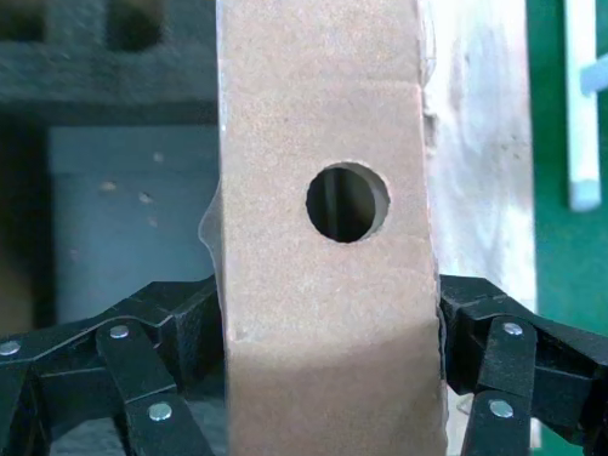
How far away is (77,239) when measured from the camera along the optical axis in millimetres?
446

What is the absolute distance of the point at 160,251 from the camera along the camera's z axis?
0.454 m

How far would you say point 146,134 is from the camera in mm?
449

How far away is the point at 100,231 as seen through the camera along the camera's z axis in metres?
0.447

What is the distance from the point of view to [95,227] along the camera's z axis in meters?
0.447

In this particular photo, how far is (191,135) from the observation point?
454 millimetres

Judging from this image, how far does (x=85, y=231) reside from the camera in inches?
17.56

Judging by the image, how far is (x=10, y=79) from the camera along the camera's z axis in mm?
382

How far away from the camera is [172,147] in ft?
1.483
